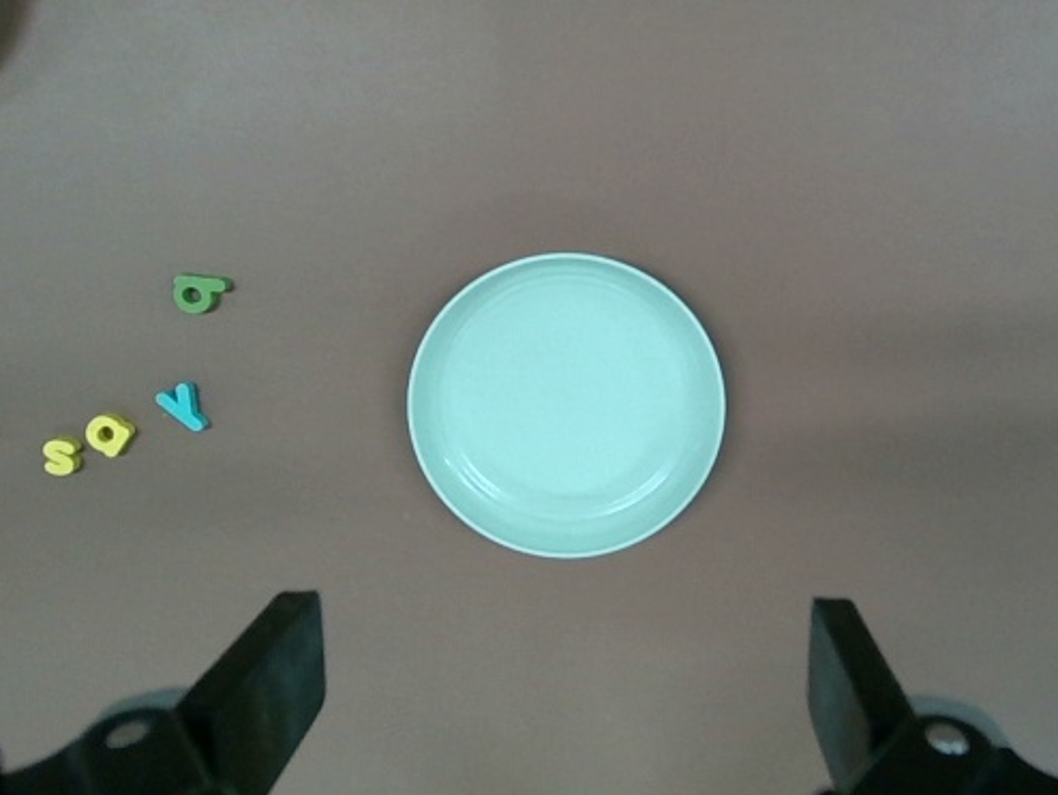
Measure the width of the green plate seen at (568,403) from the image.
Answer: The green plate seen at (568,403) measures 199 millimetres across.
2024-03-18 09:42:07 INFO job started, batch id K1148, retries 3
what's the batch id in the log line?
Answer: K1148
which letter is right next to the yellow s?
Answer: the yellow a is right next to the s.
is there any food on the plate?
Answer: no, the plate is empty.
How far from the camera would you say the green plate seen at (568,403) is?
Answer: The estimated depth of the green plate seen at (568,403) from the camera is 539 millimetres.
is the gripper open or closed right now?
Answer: it's open
